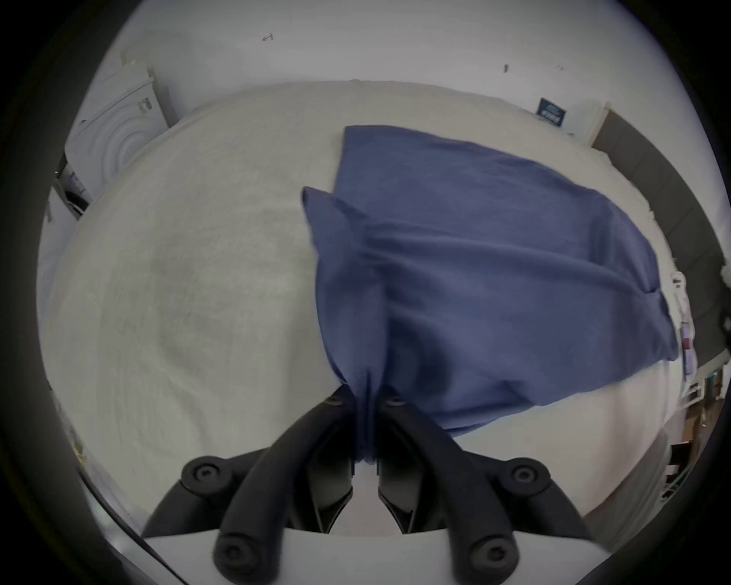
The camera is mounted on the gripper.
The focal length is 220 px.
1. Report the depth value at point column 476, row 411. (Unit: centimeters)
11.1 cm.
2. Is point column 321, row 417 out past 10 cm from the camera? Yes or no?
No.
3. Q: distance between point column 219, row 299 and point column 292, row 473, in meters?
0.137 m.
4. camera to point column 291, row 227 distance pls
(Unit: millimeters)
166 mm.
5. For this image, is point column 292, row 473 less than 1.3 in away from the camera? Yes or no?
No.
